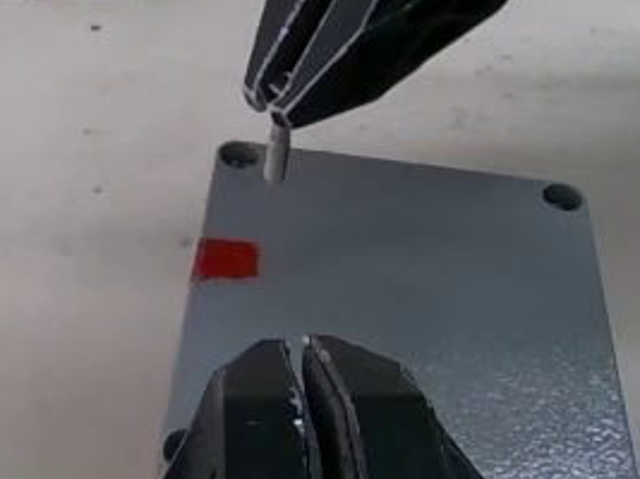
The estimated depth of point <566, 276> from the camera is 167 mm.
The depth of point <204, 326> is 144 mm.
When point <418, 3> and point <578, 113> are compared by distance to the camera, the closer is point <418, 3>.
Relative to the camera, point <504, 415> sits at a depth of 145 mm.
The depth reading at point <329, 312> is 151 mm.
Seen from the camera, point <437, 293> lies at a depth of 158 mm.
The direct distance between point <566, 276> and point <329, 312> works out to 44 mm.
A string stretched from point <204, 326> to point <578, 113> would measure 200 mm.
